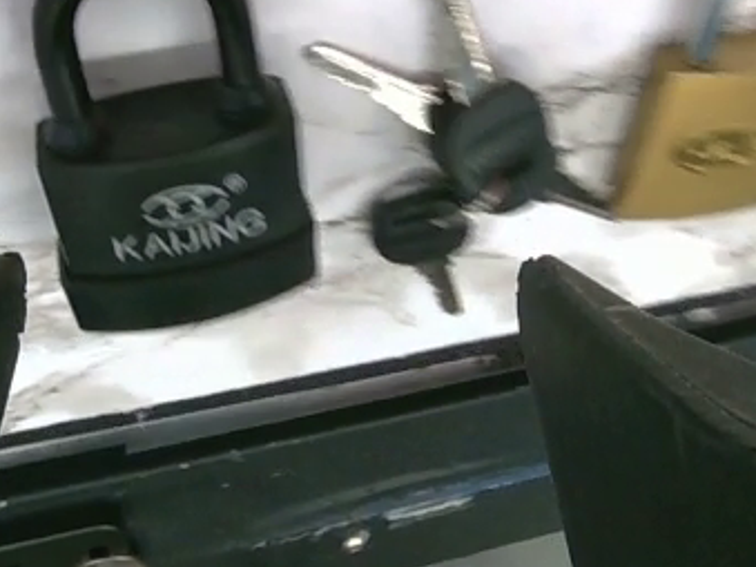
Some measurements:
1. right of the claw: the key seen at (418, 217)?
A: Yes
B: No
A
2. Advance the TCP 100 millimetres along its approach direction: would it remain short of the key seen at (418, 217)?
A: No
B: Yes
A
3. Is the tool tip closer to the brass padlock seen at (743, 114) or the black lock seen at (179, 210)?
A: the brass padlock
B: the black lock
B
